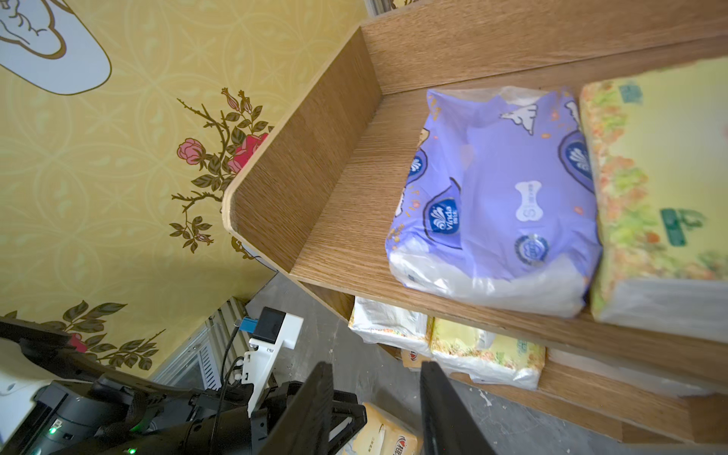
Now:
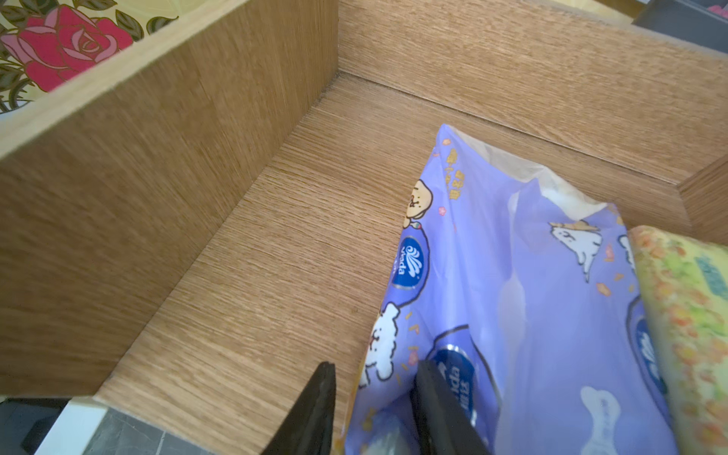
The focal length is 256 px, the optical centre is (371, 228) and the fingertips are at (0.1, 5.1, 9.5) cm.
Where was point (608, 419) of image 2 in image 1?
[532, 192]
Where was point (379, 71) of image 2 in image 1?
[407, 82]
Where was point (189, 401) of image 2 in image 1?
[324, 269]
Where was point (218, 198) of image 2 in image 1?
[324, 182]
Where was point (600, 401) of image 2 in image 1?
[527, 186]
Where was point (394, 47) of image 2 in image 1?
[411, 62]
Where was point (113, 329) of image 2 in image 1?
[291, 241]
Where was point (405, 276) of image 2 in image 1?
[410, 172]
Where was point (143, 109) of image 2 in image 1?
[288, 139]
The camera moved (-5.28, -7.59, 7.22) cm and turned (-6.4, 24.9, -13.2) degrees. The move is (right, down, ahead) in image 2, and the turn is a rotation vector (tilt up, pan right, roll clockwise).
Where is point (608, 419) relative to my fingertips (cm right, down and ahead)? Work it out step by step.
Match in image 1: (532, 192)
Lens distortion: small
Corrected for the turn = (532, 192) rotated by (6.4, -24.9, 13.2) degrees = (412, 191)
Shift in y = 191 - 419 = -228 px
Pixels from centre = 191 - 228 = -37 px
Depth = (focal length * move down - pixels from centre * move ahead) / shift = (256 * (-7.59) - (-37) * 7.22) / (-228) = (-1943.04 - (-267.14)) / (-228) = -1675.9 / (-228) = 7.4 cm
Right of the camera ~ 6.9 cm
Down from the camera ~ 5.2 cm
From the fingertips = (right, down, depth) - fingertips = (6.9, 5.2, 7.4) - (0.1, 5.1, 9.5) = (6.8, 0.1, -2.1) cm
Would the fingertips close on that exact spot? no
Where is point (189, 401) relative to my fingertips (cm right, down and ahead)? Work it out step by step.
Match in image 1: (324, 269)
Lens distortion: small
Corrected for the turn = (324, 269) rotated by (6.4, -24.9, 13.2) degrees = (185, 217)
Shift in y = 217 - 401 = -184 px
Pixels from centre = 217 - 228 = -11 px
Depth = (focal length * move down - pixels from centre * move ahead) / shift = (256 * (-7.59) - (-11) * 7.22) / (-184) = (-1943.04 - (-79.42)) / (-184) = -1863.62 / (-184) = 10.1 cm
Right of the camera ~ -7.2 cm
Down from the camera ~ 6.4 cm
From the fingertips = (right, down, depth) - fingertips = (-7.2, 6.4, 10.1) - (0.1, 5.1, 9.5) = (-7.3, 1.3, 0.6) cm
Would the fingertips close on that exact spot? no
